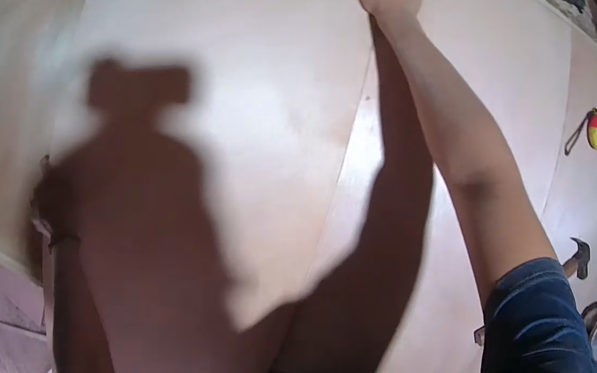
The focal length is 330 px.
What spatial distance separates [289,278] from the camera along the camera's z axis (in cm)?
48.9

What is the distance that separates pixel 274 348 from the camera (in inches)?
20.28

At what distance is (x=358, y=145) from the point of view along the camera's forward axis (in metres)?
0.463

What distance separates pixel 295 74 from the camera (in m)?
0.445

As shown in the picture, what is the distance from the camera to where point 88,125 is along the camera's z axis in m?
0.431

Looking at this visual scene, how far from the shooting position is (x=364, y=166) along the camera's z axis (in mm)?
469

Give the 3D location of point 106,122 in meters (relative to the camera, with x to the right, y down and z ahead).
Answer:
(-0.291, -0.097, 0.437)

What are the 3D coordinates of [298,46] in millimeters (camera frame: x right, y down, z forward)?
(4, -197, 439)

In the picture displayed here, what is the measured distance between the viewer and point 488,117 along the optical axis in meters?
0.308

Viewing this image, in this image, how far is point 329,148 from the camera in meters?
0.463

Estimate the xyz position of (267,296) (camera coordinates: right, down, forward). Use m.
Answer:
(-0.044, 0.170, 0.488)

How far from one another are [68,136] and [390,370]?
27.54 inches

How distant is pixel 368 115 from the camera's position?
0.458 meters
